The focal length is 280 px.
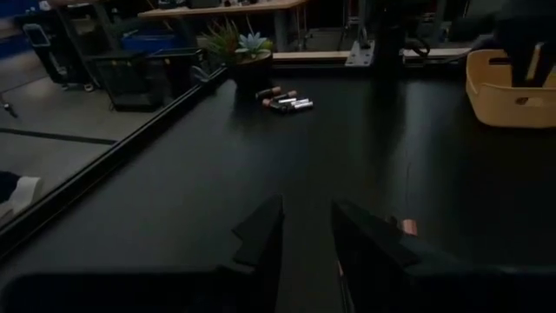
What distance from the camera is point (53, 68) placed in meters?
3.241

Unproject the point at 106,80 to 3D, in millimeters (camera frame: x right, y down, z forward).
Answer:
(-1625, -735, 2616)

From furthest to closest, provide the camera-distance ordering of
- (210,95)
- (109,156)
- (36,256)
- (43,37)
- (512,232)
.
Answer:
(43,37), (210,95), (109,156), (36,256), (512,232)

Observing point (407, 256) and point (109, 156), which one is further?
point (109, 156)

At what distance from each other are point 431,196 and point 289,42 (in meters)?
2.838

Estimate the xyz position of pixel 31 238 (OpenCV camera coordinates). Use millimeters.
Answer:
(-272, 87, 305)

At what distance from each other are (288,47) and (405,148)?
8.949ft

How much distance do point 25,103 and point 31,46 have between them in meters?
0.646

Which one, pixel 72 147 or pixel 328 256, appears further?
pixel 72 147

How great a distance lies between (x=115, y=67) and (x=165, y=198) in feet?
8.772

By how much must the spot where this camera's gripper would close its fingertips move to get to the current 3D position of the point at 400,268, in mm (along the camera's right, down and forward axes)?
(14, 3, -52)

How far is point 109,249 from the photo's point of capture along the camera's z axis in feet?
0.916

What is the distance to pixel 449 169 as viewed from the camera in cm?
31.5

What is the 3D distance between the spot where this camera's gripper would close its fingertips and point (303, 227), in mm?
171

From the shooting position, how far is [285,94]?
20.12 inches

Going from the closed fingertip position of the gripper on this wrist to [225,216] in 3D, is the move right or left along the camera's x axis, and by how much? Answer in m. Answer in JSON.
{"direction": "left", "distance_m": 0.068}

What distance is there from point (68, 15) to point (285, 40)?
2296 millimetres

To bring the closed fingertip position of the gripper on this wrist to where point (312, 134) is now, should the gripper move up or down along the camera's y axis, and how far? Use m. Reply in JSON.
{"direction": "up", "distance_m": 0.055}

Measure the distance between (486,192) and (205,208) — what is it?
293 millimetres

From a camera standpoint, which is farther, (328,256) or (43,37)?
(43,37)

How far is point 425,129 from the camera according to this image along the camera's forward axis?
0.384 meters

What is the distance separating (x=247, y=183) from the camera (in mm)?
339

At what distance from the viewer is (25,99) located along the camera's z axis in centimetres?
331.3

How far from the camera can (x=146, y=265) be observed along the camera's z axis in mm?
258

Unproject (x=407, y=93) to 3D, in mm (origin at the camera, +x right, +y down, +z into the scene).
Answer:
(219, -113, 483)

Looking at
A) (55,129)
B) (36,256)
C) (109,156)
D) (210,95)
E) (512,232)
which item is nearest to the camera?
(512,232)

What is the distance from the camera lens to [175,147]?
0.428 meters
